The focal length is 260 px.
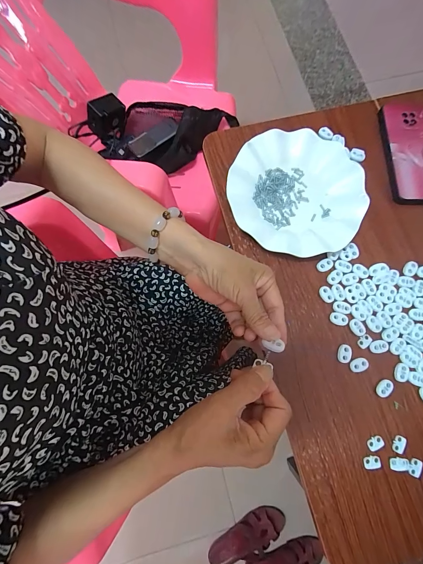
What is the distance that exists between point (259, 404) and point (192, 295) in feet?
0.872

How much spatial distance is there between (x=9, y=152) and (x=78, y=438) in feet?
0.995

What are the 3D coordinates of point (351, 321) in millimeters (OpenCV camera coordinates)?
(180, 52, 334)

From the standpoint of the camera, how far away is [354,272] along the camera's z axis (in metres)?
0.351

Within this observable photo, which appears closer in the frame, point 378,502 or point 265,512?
point 378,502

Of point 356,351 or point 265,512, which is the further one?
point 265,512

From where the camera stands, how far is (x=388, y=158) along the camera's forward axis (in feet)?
1.342

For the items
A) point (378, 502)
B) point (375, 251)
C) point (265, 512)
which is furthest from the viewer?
point (265, 512)

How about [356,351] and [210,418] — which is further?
[356,351]

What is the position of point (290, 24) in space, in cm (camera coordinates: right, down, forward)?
(35.8, -115.6, 125.0)

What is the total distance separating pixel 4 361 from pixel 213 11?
0.757 m

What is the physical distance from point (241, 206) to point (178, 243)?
14.1 cm

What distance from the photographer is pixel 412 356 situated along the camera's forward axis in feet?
1.052

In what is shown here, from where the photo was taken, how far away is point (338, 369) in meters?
0.325

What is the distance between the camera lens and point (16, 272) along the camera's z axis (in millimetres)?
199

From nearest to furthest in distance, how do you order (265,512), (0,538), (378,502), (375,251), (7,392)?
(7,392) < (0,538) < (378,502) < (375,251) < (265,512)

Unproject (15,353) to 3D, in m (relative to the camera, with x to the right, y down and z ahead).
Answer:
(-0.137, 0.050, 0.185)

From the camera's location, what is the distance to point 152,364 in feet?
1.466

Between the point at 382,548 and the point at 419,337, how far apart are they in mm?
240

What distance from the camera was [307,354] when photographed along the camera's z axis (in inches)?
13.11

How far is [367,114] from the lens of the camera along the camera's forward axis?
0.434 metres

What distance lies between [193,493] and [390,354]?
0.807 m

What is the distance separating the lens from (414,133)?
1.346 ft
